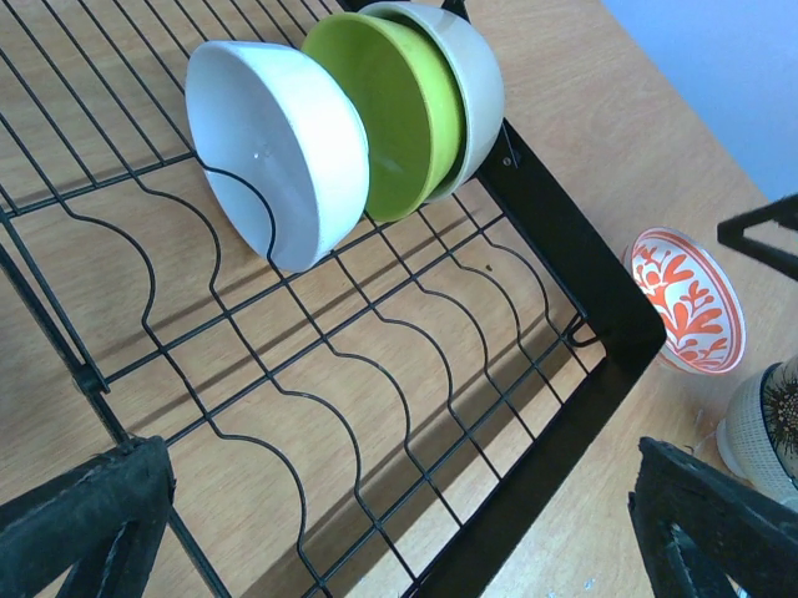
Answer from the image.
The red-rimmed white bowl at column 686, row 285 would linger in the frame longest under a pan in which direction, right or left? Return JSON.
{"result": "right"}

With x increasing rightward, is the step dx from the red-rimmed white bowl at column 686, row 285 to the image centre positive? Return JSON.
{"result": "no"}

